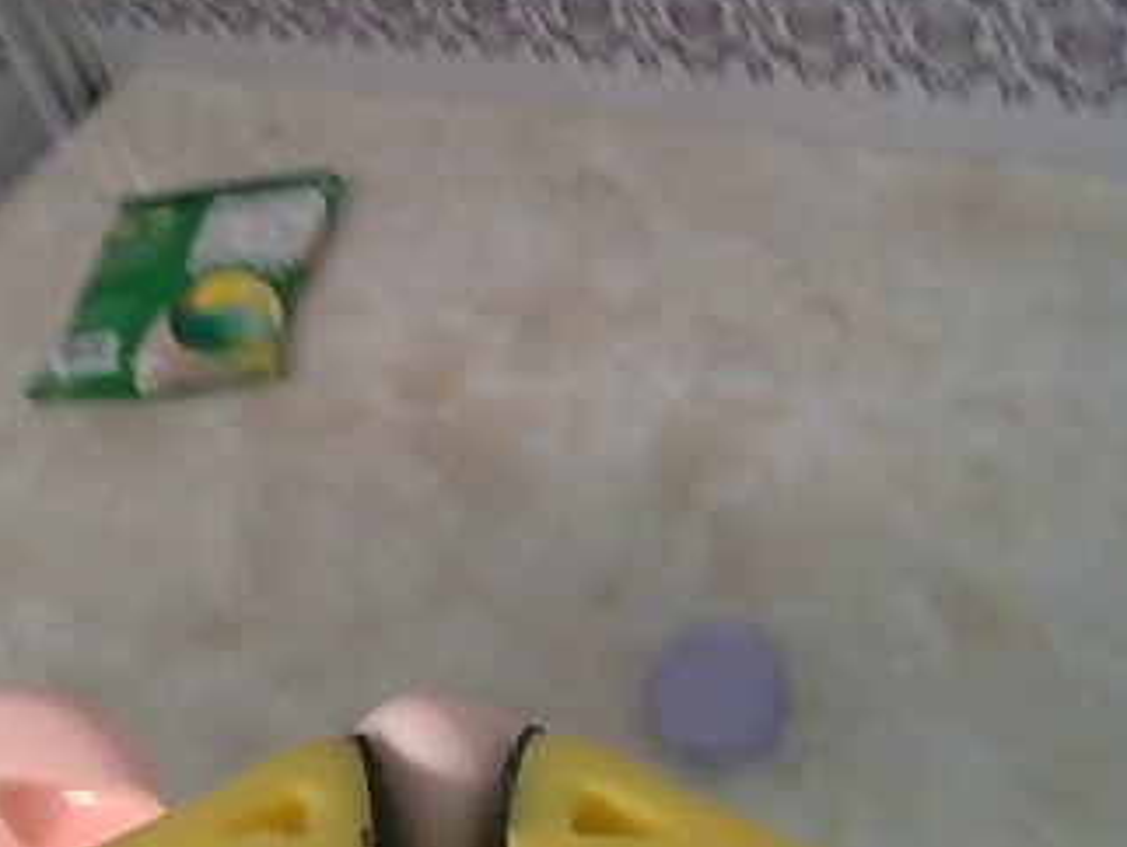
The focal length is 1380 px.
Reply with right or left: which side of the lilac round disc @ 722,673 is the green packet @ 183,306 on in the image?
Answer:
left
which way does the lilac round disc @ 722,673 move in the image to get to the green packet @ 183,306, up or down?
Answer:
up
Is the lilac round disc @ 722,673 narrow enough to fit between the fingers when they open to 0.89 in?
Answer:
no
